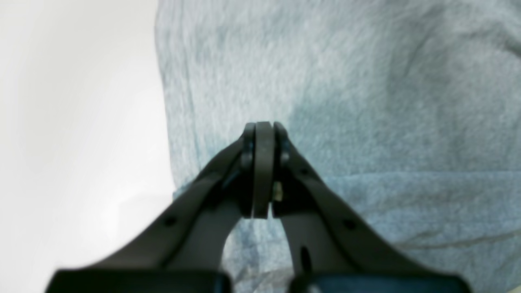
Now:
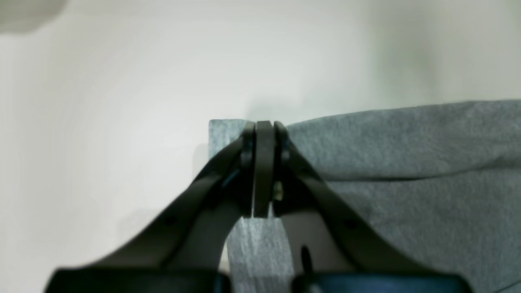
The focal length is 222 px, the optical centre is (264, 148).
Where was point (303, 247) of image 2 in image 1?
on the gripper
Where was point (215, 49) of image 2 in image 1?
out of view
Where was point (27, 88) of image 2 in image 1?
out of view
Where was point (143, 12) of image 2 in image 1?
out of view
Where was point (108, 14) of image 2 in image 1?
out of view
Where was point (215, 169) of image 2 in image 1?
on the gripper
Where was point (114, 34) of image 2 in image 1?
out of view
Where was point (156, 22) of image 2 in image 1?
out of view
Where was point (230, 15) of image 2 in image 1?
out of view
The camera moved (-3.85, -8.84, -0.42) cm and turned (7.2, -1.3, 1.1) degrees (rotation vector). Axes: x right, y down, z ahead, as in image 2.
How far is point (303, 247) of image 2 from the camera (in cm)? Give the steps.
Same point in image 1: it moves with the camera, so can't triangulate
Depth ≈ 8.0 cm
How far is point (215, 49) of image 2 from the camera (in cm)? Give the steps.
Same point in image 1: out of view, so can't triangulate
Depth ≈ 22.2 cm
